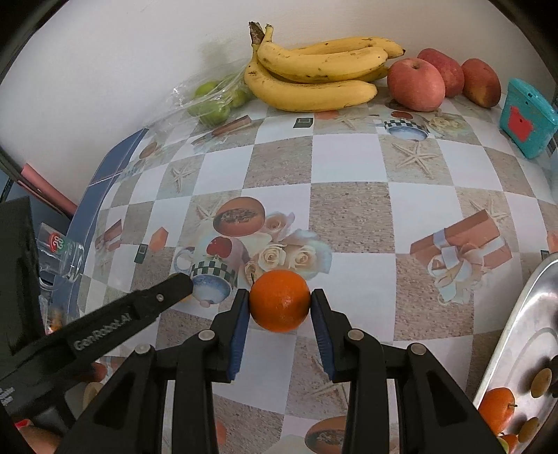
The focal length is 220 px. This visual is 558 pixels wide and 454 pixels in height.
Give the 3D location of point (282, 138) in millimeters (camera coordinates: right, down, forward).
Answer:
(5, -111, 215)

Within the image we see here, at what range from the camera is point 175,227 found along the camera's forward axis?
0.705ft

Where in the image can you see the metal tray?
(516,314)

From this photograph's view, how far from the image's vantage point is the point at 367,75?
18.2 cm

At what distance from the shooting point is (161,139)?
1.086ft

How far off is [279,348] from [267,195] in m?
0.129

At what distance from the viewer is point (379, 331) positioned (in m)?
0.121

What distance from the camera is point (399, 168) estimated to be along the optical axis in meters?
0.160

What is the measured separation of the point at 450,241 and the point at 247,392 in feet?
0.625

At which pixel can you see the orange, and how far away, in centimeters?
[280, 301], 10.9 centimeters

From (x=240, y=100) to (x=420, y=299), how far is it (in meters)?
0.327

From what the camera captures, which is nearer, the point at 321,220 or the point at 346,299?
the point at 346,299

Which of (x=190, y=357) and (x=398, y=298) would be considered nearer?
(x=190, y=357)

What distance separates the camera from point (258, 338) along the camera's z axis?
0.473 feet

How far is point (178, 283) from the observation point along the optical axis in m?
0.149

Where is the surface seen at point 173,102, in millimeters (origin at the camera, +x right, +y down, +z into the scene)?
(-201, -263, 311)

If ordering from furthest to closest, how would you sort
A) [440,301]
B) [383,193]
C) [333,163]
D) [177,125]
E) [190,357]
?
[177,125], [333,163], [383,193], [440,301], [190,357]

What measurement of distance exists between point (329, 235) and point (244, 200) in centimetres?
8.6

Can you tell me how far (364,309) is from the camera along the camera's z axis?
13.0cm
